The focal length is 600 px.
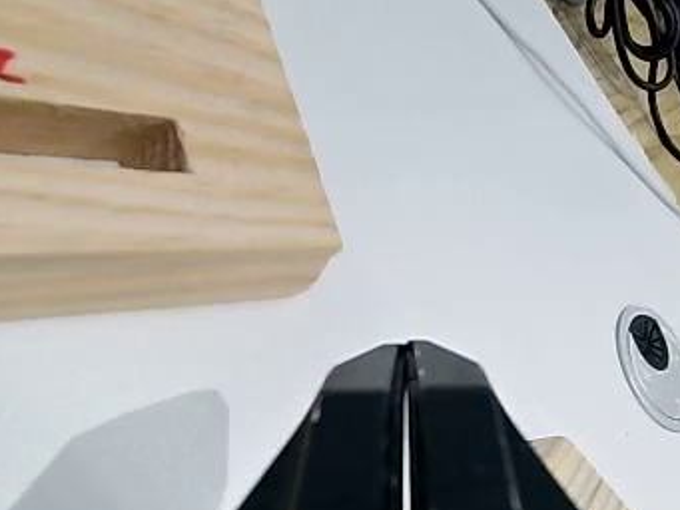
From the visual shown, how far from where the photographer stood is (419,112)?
230 mm

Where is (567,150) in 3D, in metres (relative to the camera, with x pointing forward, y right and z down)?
(0.285, 0.108, -0.050)

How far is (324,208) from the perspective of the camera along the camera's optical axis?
150 millimetres

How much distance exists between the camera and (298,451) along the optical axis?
7.1cm

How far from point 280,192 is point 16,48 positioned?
5.5cm

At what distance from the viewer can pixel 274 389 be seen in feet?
0.478

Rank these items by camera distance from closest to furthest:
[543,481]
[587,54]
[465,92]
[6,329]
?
[543,481], [6,329], [465,92], [587,54]

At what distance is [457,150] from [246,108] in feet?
0.357

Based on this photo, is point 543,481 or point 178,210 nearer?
point 543,481

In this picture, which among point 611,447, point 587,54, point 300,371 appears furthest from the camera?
point 587,54

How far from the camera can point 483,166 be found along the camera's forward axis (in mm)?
239

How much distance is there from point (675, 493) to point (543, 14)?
0.251 metres

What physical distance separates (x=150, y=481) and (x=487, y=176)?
0.554 feet

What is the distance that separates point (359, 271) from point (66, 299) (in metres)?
0.080

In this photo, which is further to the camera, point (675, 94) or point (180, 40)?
point (675, 94)

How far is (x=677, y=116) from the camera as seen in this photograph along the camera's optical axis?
43.0 centimetres

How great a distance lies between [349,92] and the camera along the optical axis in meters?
0.212

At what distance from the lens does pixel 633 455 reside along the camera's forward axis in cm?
21.2

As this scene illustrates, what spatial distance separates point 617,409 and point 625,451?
0.017 metres

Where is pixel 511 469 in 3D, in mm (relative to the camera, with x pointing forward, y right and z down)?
(67, 20, 25)

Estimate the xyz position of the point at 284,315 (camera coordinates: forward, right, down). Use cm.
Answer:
(15.7, -1.4, 1.6)

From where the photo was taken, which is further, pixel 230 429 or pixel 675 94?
pixel 675 94

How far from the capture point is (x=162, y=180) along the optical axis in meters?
0.127
